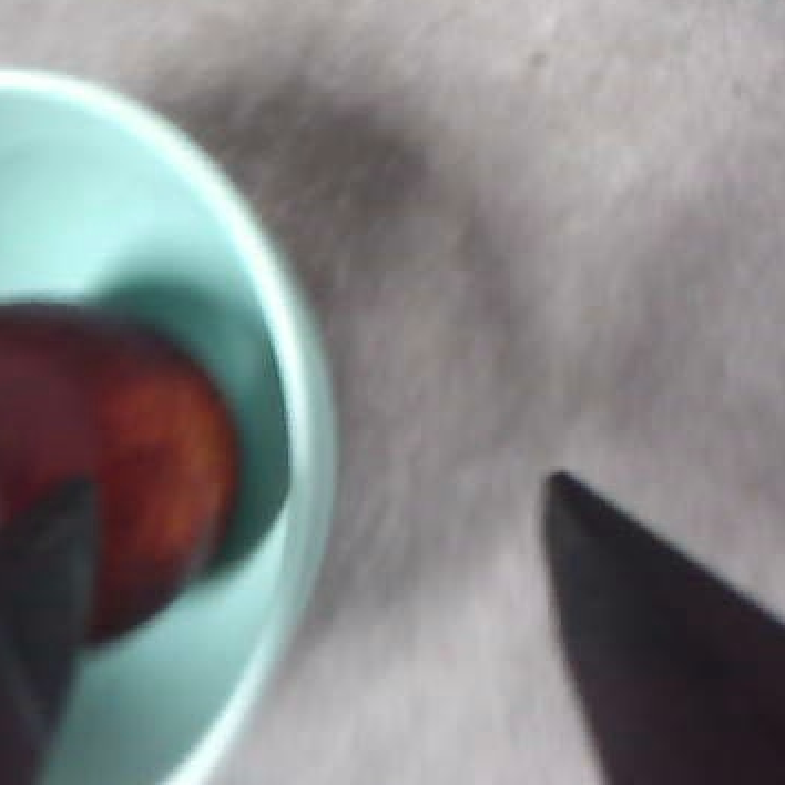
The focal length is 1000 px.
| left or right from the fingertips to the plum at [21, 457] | Left. |
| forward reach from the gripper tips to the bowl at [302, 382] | 2 centimeters. |
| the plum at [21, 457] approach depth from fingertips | 2 centimeters. |
